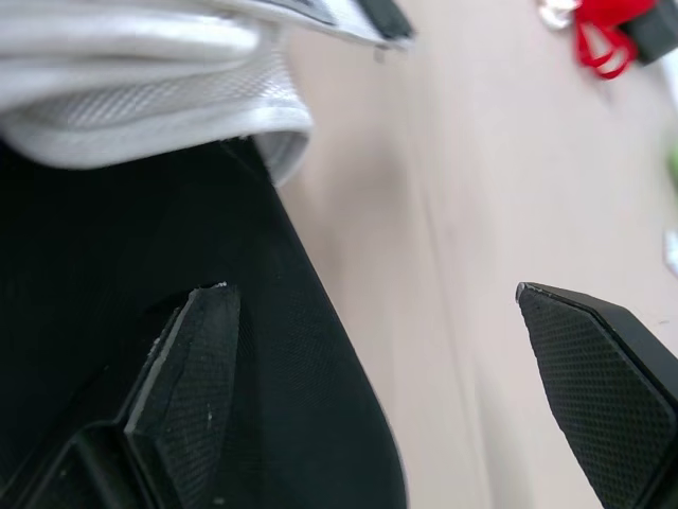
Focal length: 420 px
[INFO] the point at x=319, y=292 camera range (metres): 0.118
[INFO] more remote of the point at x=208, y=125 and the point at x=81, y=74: point at x=208, y=125
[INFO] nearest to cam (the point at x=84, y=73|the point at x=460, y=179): point at x=84, y=73
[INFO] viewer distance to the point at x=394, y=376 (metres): 0.136
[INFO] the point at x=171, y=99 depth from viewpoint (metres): 0.077
